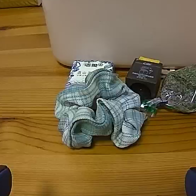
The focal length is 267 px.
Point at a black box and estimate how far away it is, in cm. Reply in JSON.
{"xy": [143, 79], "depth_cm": 27.0}
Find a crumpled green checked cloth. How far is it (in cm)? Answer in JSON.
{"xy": [99, 115], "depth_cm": 22.7}
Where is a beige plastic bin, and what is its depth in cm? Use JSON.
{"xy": [155, 15], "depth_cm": 27.0}
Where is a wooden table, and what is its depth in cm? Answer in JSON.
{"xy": [13, 122], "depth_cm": 27.6}
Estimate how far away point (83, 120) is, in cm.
21.9
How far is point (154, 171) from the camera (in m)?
0.23
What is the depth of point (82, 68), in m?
0.31
